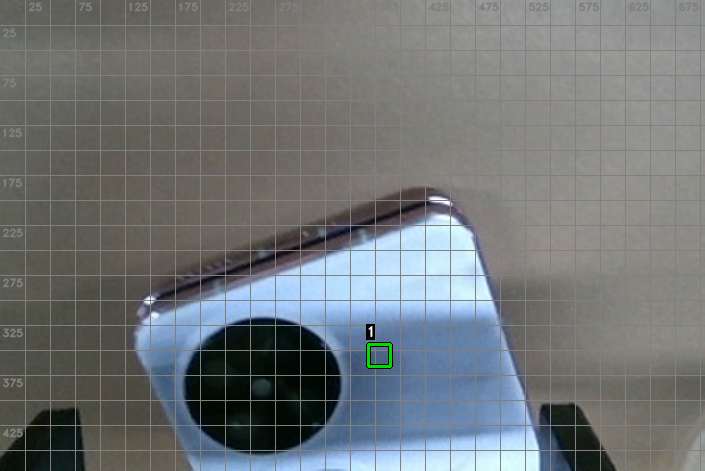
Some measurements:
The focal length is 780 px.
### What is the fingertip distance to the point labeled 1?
2 centimetres

